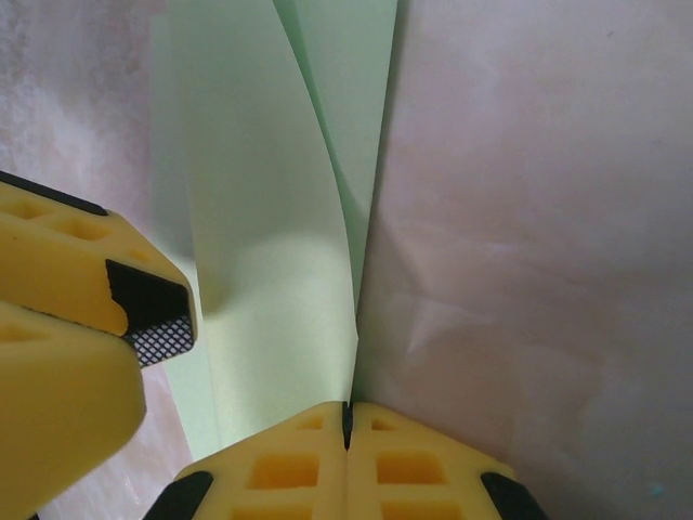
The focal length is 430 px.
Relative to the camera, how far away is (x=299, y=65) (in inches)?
3.51

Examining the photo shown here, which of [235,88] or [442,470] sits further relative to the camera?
[235,88]

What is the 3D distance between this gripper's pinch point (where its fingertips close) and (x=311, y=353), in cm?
1.8

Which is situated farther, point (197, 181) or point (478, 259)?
point (197, 181)

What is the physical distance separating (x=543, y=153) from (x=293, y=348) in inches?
2.62

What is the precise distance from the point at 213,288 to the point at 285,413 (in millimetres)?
39

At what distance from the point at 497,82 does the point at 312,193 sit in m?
0.041

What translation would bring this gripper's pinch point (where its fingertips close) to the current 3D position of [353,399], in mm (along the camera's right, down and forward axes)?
(1, -5, 2)

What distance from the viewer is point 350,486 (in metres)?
0.060

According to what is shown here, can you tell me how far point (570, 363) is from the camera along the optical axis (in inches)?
2.52

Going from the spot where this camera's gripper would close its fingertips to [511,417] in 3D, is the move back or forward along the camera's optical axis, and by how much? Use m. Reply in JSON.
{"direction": "back", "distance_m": 0.022}

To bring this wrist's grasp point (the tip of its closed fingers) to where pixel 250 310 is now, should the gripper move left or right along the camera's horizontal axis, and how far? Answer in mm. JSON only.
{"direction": "left", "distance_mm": 25}

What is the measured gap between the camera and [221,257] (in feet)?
0.373

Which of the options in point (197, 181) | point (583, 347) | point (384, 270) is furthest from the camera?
point (197, 181)

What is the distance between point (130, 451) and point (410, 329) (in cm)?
17.3

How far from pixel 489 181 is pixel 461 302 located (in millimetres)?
21

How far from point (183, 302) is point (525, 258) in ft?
0.206

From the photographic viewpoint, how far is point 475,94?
6.8cm

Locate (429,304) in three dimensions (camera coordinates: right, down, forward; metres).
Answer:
(0.015, 0.007, 0.079)

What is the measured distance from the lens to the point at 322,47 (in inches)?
3.47

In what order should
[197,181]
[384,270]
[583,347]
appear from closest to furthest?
[583,347] < [384,270] < [197,181]

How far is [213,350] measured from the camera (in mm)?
122

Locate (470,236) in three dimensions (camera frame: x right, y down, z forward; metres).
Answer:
(0.021, -0.005, 0.072)

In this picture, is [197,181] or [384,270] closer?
[384,270]

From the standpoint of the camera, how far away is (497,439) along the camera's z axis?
0.073 metres

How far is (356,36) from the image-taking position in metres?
0.082

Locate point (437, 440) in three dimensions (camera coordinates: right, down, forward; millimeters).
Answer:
(16, 30, 73)
